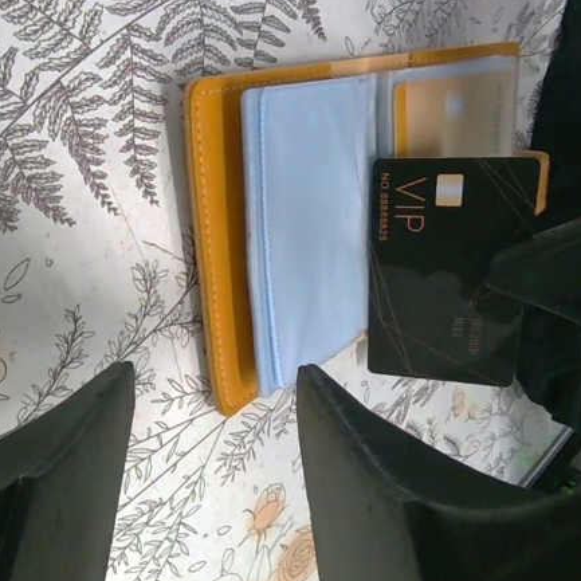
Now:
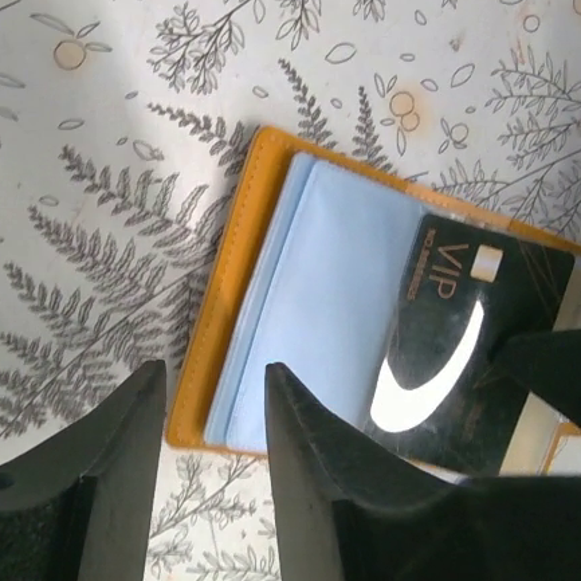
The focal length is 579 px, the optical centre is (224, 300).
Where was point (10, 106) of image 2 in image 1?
out of view
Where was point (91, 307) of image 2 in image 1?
[14, 62]
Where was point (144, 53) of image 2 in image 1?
out of view
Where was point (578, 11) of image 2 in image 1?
out of view
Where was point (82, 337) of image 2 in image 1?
[5, 105]
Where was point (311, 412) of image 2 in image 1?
on the gripper
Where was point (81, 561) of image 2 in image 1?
on the gripper
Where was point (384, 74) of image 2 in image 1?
out of view
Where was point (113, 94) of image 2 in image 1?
out of view
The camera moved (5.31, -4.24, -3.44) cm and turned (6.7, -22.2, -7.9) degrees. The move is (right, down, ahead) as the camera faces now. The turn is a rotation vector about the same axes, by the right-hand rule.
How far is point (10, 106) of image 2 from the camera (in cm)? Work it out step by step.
Same point in image 1: out of view, so can't triangulate
Depth ≈ 16.1 cm
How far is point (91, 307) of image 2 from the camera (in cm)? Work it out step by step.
Same point in image 1: (14, 62)
Lens distortion: small
With the camera's turn undone = (14, 62) rotated by (-6.7, 22.2, 7.9) degrees = (277, 139)
Shift in x = 277 − 91 = 186 px
Pixels from centre = 277 − 224 = 53 px
Depth = (focal length × move right − pixels from centre × move ahead) / shift = (579 × 5.31 − 53 × (-3.44)) / 186 = (3074.49 − (-182.32)) / 186 = 3256.81 / 186 = 17.5 cm
